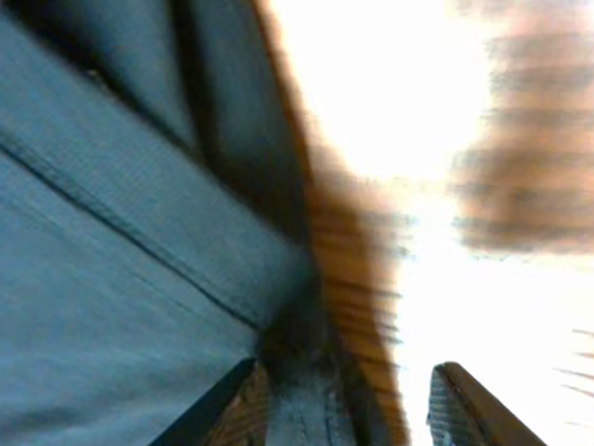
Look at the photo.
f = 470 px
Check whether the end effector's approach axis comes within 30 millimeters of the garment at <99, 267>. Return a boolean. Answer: false
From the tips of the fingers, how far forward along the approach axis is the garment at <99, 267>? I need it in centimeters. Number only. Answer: 5.3
